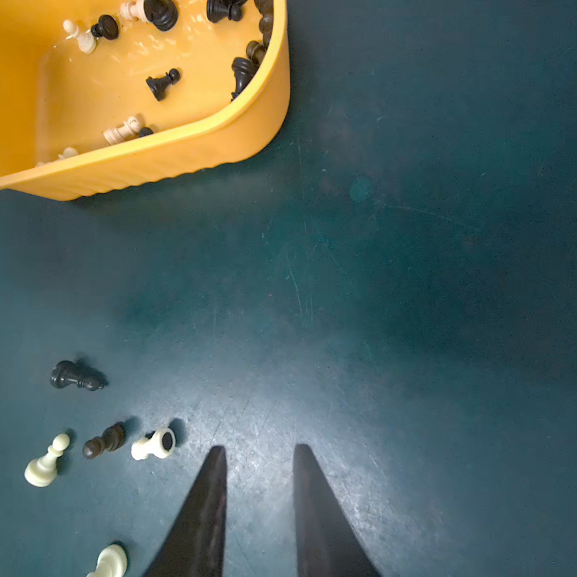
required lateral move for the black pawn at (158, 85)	left
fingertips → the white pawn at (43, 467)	9.1 in
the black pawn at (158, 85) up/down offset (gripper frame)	up by 4.1 in
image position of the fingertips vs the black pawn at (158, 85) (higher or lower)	lower
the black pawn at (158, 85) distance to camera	9.6 in
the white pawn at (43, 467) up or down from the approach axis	down
